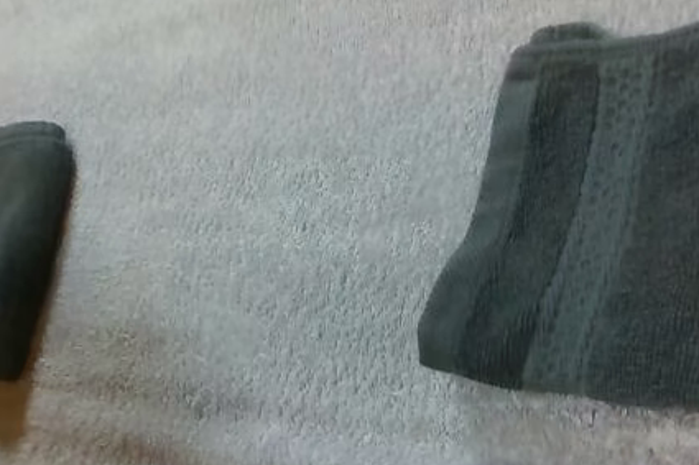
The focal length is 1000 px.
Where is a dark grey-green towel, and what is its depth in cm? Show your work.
Position in the image: (624, 268)
Endpoints: (593, 396), (651, 36)
Size in pixels = sqrt((651 - 593)^2 + (396 - 36)^2) = 365 px
True size ≈ 14.0 cm
Distance = focal length * true size / size in pixels = 1000 * 14.0 / 365 = 38.4 cm
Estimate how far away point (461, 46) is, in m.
0.46
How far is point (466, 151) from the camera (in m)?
0.44
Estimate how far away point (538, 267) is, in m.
0.40
